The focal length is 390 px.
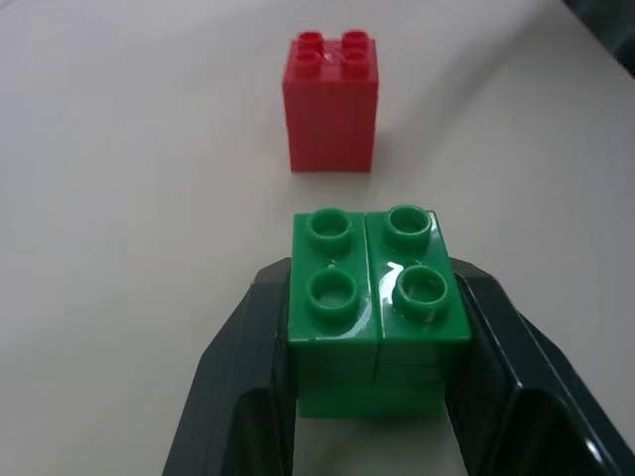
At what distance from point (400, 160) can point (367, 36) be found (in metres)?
0.048

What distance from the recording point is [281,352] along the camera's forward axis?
63 mm

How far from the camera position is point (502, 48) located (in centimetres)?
22.1

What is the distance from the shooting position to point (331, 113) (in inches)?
5.39

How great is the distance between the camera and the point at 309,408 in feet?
0.267

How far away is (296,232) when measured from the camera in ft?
0.276

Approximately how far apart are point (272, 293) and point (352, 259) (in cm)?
1.7

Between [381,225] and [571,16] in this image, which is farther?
[571,16]

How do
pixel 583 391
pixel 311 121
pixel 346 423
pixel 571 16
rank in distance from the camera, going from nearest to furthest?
1. pixel 583 391
2. pixel 346 423
3. pixel 311 121
4. pixel 571 16

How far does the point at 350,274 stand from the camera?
71 millimetres

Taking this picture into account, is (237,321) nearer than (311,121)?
Yes

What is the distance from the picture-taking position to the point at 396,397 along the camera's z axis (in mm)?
81

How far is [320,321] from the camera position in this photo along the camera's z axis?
68 millimetres

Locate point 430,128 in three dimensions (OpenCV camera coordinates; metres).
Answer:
(0.049, -0.049, 0.171)

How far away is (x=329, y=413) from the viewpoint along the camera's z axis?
0.267ft

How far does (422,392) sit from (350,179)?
92 mm

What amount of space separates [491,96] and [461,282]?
0.475 feet

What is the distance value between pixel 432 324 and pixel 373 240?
0.87 inches

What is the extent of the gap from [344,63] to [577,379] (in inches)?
4.37

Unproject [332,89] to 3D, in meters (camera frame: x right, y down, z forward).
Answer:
(0.005, -0.050, 0.131)

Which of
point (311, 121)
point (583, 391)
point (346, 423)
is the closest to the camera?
point (583, 391)

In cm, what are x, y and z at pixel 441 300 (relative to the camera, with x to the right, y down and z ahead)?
(2.1, 1.0, 6.6)

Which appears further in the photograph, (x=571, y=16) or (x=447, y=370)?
(x=571, y=16)
